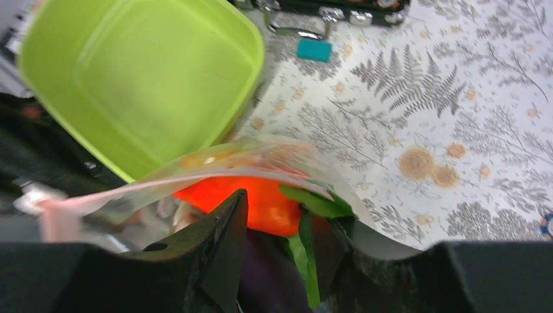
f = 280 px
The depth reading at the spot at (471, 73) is thirty-nine centimetres.
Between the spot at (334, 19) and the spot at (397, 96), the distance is fourteen centimetres.
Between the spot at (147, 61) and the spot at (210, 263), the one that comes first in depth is the spot at (210, 263).
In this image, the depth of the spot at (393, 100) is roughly forty-one centimetres.
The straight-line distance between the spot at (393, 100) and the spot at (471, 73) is eleven centimetres.
